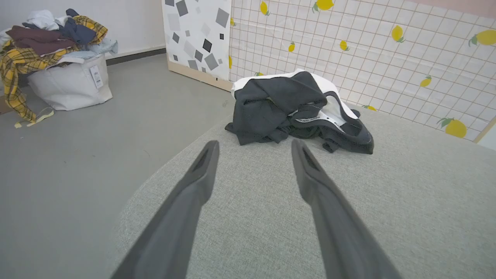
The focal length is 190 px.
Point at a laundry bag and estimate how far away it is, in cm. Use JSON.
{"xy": [65, 83], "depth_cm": 94.3}
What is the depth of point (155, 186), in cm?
24.9
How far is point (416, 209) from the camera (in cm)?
23.0
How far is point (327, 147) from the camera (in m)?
0.315
